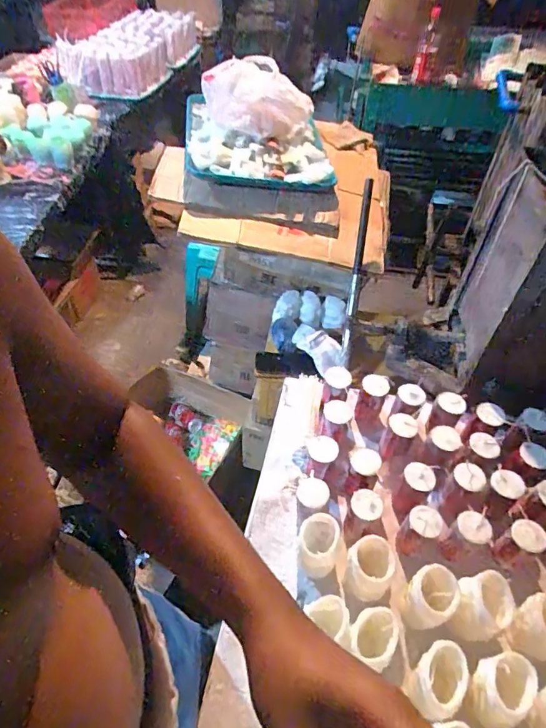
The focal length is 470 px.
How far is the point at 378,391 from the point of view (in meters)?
0.868

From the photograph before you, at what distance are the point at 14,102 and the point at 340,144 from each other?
48.14 inches

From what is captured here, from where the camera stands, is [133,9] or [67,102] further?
[133,9]

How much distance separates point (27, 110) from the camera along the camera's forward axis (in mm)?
1635

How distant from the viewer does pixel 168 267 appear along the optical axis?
80.84 inches

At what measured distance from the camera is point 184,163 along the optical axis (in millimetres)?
1026

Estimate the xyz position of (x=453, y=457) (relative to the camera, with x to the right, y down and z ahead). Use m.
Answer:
(0.313, 0.162, 0.807)

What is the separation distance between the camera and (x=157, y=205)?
204.9cm

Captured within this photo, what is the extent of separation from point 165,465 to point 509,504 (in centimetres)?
59.7

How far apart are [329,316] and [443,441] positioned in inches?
16.40

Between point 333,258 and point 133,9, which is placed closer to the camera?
point 333,258

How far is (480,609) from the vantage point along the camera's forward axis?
62.4 cm

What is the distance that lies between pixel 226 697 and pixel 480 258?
2.810 feet

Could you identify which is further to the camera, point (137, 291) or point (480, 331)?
point (137, 291)

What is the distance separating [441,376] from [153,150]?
67.54 inches

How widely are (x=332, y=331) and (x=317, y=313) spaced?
5.6 centimetres

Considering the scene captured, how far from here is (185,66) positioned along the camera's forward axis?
236.4 cm

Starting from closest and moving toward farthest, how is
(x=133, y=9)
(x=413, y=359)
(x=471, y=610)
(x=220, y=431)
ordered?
1. (x=471, y=610)
2. (x=413, y=359)
3. (x=220, y=431)
4. (x=133, y=9)

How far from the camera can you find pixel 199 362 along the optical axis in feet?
6.046

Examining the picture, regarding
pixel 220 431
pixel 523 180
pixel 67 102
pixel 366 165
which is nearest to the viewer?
pixel 523 180

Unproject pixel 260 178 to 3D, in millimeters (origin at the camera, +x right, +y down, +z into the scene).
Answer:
(-27, -409, 1027)

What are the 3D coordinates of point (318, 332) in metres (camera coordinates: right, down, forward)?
(0.099, -0.069, 1.021)

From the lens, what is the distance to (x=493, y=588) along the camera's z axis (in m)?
0.646
